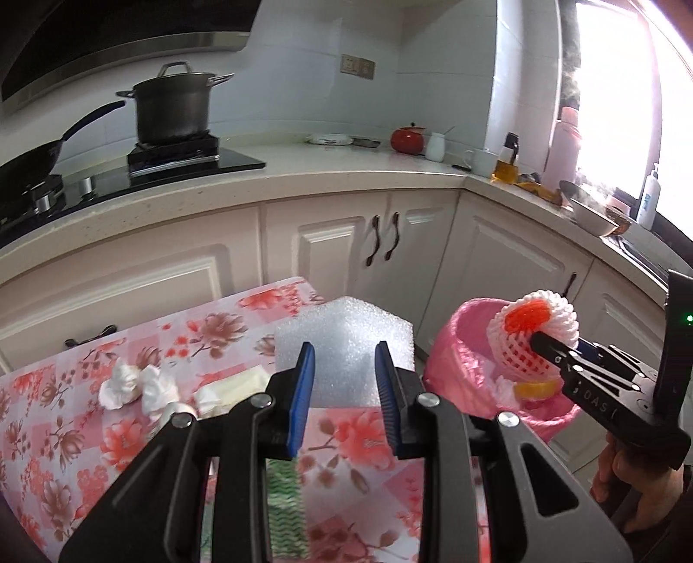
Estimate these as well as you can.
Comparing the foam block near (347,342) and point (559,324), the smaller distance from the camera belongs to the foam block near (347,342).
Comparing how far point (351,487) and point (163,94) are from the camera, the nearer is point (351,487).
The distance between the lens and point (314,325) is 6 inches.
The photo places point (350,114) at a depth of 39 inches.
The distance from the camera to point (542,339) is 7 inches.
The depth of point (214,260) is 16 inches.
